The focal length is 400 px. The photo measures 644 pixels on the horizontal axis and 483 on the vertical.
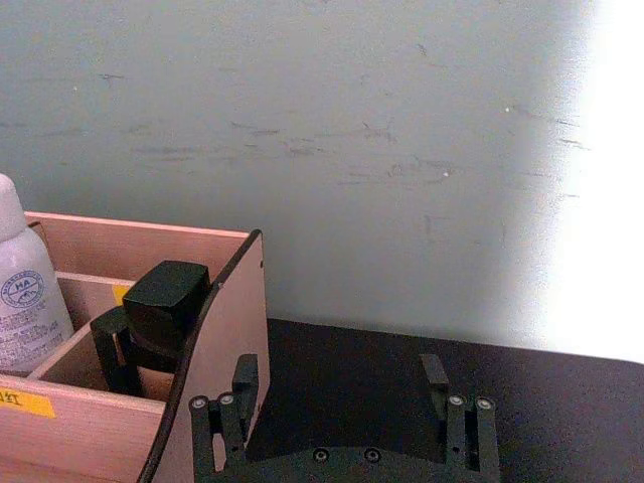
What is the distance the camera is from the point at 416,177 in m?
0.32

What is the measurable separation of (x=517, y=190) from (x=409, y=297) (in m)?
0.13

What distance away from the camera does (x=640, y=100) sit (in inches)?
10.70

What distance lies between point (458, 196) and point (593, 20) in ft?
0.47

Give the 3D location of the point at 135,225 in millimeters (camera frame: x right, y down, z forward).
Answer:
(-125, -11, 267)

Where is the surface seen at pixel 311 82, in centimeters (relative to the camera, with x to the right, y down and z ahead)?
(-0.6, -12.2, 30.1)

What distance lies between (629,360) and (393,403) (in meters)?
0.22

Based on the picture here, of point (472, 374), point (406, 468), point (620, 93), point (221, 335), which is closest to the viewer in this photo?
point (406, 468)

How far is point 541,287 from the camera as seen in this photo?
346 millimetres

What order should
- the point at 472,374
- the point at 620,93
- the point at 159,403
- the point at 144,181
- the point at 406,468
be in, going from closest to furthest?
the point at 406,468
the point at 159,403
the point at 620,93
the point at 472,374
the point at 144,181

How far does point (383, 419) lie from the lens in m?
0.29

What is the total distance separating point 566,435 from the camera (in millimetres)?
282

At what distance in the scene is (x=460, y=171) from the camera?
314 mm

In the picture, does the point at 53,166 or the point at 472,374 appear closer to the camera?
the point at 472,374

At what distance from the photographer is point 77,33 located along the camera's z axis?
312mm

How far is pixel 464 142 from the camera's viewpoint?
0.996ft

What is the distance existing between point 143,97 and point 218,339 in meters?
0.23

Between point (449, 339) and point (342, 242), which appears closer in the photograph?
point (342, 242)

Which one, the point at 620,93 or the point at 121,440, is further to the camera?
the point at 620,93

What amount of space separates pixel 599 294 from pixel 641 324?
5.0 centimetres

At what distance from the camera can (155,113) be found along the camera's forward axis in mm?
333

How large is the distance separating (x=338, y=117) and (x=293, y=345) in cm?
20.3

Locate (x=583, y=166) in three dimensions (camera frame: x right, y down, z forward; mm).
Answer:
(199, -57, 297)
